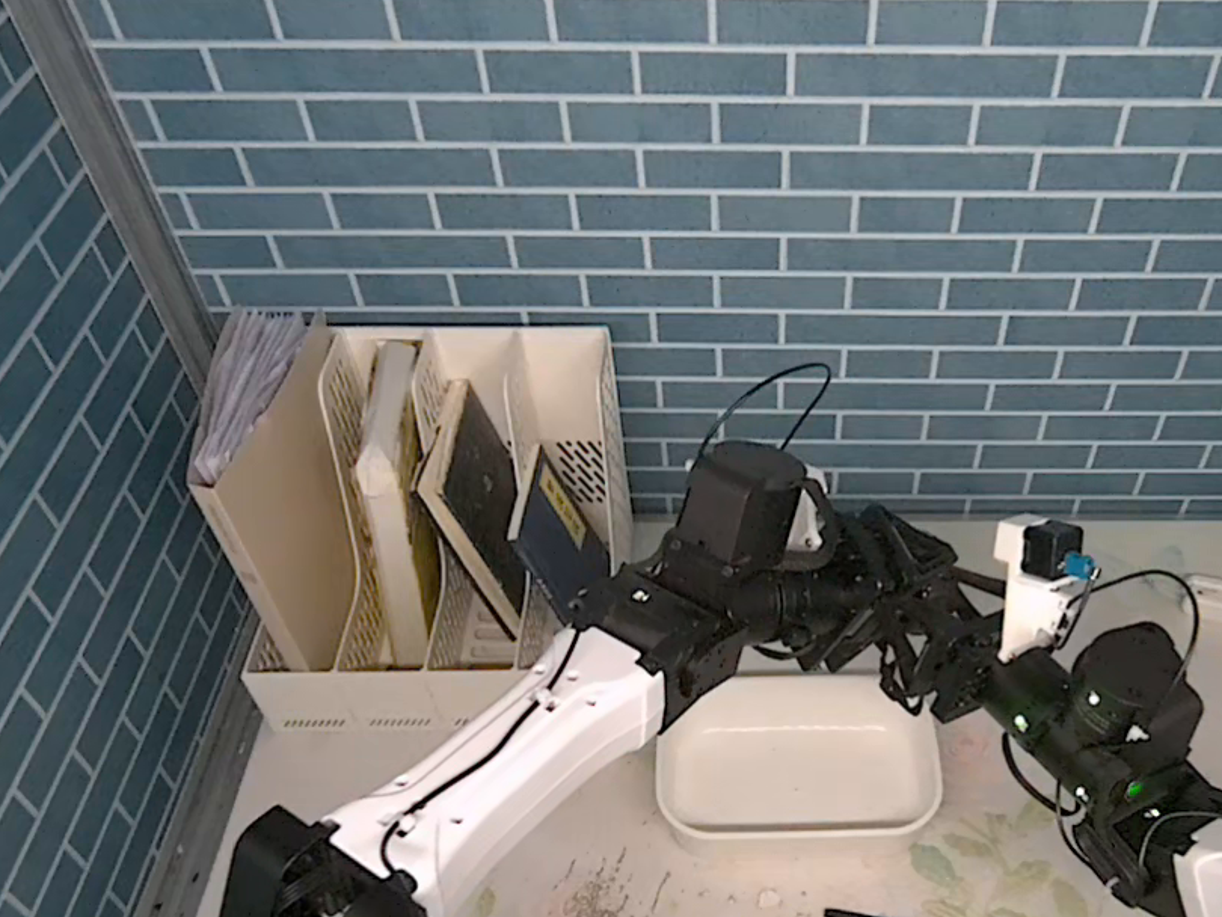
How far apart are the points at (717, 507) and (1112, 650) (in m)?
0.24
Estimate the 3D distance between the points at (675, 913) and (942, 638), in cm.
37.6
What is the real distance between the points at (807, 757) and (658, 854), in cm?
16.7
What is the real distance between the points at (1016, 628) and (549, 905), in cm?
47.7
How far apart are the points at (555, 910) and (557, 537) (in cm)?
35.2
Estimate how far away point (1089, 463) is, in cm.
122.1
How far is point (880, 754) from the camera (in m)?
1.04
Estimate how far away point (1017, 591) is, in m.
0.70
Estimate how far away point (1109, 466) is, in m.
1.22
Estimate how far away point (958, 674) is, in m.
0.72
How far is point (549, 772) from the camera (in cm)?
54.1
